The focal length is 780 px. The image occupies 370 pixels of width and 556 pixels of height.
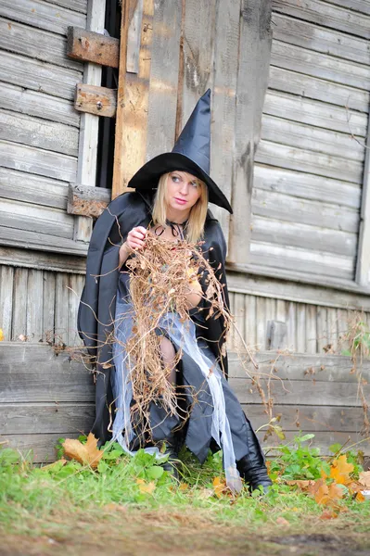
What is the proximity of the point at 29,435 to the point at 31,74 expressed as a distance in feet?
7.74

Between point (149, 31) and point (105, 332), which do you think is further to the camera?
point (149, 31)

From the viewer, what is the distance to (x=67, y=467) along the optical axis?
3.86 meters

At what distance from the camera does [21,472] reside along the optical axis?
3689 millimetres

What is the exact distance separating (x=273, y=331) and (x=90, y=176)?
1931 mm

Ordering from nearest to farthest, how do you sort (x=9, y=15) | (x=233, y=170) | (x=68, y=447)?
(x=68, y=447), (x=9, y=15), (x=233, y=170)

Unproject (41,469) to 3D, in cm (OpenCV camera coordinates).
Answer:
(-71, 95, 388)

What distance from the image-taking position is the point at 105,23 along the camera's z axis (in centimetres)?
595

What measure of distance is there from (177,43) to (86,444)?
3.02 m

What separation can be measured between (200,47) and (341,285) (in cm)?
231

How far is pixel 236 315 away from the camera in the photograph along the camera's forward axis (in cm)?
610

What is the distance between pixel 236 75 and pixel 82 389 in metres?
2.78

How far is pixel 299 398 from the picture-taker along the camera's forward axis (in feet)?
18.4

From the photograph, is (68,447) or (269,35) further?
(269,35)

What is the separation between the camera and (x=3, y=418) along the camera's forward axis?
423 cm

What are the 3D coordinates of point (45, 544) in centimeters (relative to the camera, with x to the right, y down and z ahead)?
(-48, 93, 272)

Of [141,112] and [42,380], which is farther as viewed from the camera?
[141,112]

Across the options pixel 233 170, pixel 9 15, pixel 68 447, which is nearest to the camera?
pixel 68 447

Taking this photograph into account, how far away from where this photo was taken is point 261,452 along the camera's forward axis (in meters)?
4.43

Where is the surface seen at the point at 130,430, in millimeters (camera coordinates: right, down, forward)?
(-300, 835, 4281)

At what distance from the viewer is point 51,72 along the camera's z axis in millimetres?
5219

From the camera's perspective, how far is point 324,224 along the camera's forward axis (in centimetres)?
663

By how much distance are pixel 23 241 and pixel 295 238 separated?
2.44 metres
